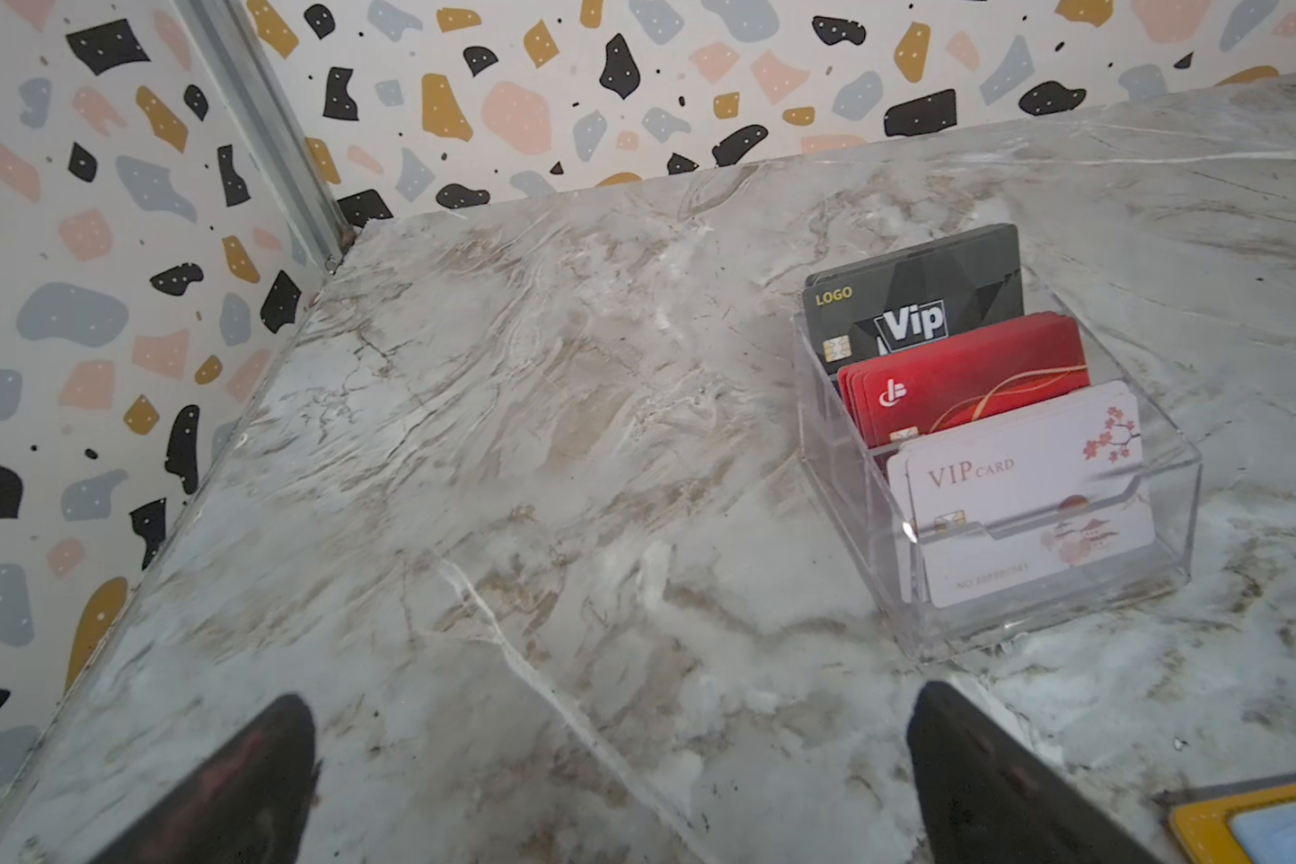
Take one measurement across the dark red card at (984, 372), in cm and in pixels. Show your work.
Real size: about 9.3 cm
Opposite edges: (849, 412), (1082, 345)
Size in pixels = sqrt((1082 - 849)^2 + (412 - 345)^2) = 242 px
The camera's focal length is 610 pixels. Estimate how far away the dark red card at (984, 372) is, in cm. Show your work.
Distance from the camera = focal length * real size / size in pixels = 610 * 9.3 / 242 = 23.4 cm
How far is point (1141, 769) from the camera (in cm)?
18.2
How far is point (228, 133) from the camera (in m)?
0.471
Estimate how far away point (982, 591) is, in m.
0.206
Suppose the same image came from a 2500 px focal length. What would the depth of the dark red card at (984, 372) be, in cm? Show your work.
Distance from the camera = focal length * real size / size in pixels = 2500 * 9.3 / 242 = 96.1 cm
